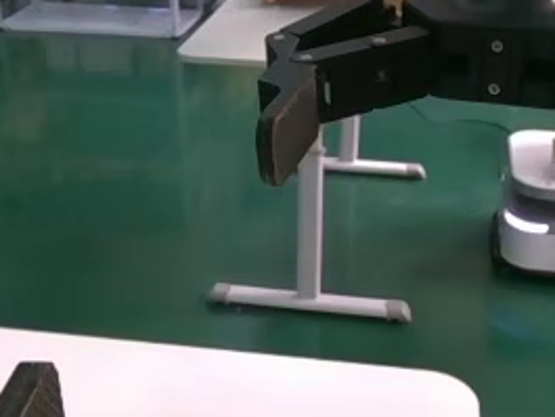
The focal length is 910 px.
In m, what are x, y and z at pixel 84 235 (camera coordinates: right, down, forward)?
(-0.554, 0.084, 2.659)

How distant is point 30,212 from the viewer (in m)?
2.771

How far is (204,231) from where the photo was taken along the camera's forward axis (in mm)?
2689

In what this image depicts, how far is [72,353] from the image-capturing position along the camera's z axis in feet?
2.793

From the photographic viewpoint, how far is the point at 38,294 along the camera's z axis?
2374 millimetres

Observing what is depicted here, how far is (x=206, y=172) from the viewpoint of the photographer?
9.936ft

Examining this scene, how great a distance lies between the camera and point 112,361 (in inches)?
33.07

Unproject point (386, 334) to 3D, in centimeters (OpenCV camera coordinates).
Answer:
(27.1, 31.4, 224.3)

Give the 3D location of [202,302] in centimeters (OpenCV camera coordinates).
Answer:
(-19.4, 24.7, 235.8)

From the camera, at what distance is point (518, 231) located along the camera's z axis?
7.711 feet

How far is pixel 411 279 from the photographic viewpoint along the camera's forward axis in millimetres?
2474

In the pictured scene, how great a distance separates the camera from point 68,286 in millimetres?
2416
